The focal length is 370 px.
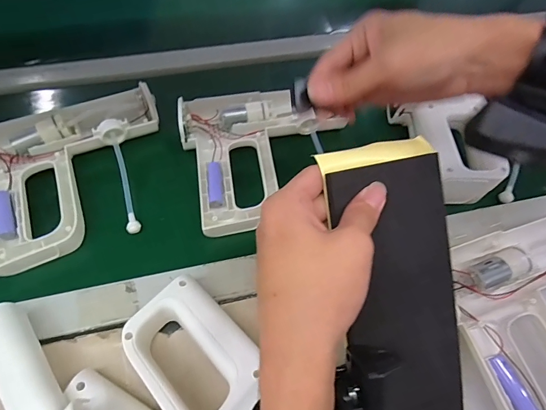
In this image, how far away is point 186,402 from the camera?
31.8 centimetres

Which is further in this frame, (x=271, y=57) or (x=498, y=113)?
(x=271, y=57)

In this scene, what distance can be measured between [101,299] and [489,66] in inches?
14.65

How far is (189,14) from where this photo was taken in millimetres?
1038

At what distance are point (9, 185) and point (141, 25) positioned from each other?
785 millimetres

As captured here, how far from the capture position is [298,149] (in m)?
0.489

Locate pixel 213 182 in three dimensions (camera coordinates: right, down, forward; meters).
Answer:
(-0.067, -0.025, 0.407)

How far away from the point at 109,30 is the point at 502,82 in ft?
3.351

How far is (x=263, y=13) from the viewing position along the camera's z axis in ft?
3.524

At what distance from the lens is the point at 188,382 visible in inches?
12.90

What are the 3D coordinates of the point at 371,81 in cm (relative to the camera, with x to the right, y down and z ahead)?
(6.9, -8.8, 26.4)

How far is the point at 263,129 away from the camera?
0.459 meters

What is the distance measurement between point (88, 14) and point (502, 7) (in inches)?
46.74

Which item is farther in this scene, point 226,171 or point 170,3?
point 170,3

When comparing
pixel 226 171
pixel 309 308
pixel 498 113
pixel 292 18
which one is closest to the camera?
pixel 309 308

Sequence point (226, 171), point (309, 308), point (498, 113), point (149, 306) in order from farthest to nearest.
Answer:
point (226, 171) → point (149, 306) → point (498, 113) → point (309, 308)

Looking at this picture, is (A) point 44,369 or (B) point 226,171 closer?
(A) point 44,369

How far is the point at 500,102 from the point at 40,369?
387mm

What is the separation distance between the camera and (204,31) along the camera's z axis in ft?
3.542

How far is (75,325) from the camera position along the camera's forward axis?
32.6 centimetres

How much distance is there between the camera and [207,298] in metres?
0.338

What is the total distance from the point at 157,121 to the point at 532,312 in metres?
0.445

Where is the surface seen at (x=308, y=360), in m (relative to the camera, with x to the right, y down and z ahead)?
(0.016, 0.073, 0.174)
